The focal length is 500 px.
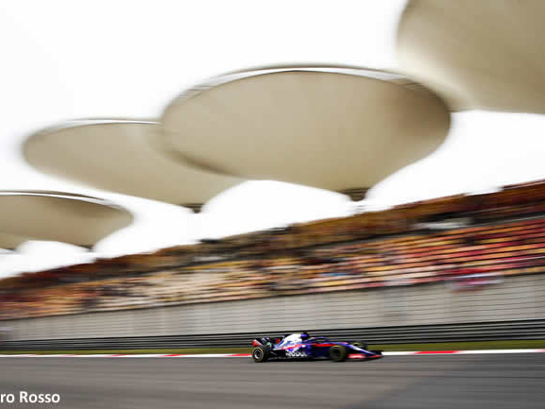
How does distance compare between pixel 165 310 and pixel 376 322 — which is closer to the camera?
pixel 376 322

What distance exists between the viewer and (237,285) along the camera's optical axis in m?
16.1

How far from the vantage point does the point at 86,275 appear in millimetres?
22969

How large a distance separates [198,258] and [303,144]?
6006mm

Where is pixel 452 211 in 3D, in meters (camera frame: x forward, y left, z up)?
(14.64, -5.28, -0.19)

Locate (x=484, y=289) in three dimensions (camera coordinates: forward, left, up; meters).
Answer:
(11.00, -4.64, -1.87)

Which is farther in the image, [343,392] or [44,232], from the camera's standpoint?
[44,232]

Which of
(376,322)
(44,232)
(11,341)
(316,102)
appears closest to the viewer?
(376,322)

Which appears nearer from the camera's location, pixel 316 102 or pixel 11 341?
pixel 316 102

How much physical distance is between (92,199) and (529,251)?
20377 mm

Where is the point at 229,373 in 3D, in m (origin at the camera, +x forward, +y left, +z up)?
(8.91, 0.77, -3.05)

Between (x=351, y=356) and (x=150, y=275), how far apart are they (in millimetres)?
11952

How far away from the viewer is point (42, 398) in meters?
7.29

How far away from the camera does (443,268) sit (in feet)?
40.1

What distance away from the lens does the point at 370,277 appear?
44.4 ft

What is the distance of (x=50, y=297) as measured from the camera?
73.6 feet

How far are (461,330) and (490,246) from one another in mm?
2551

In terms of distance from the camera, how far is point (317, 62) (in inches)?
489

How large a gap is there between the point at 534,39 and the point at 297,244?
9143 mm

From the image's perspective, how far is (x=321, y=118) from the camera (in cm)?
1540

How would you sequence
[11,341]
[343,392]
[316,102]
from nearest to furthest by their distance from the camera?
[343,392]
[316,102]
[11,341]

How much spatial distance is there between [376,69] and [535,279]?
20.6 feet

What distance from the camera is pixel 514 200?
46.4 ft
